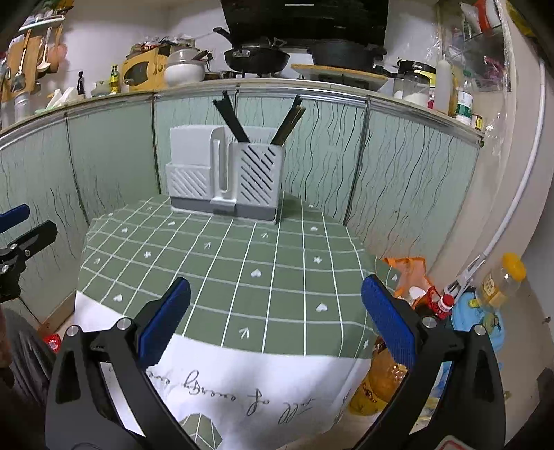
Question: Is the distance from the camera to pixel x=270, y=205 smaller than the distance from the camera to pixel x=421, y=223?
Answer: Yes.

Question: Give the depth of pixel x=159, y=385 relative to the camera. (in centimetres) Tell me briefly.
Answer: Roughly 14.8 cm from the viewpoint.

Question: How far is pixel x=349, y=69 from me, looking through this camera, in centimetres? Tell me briefly.
Answer: The camera is 66.7 cm from pixel x=349, y=69.

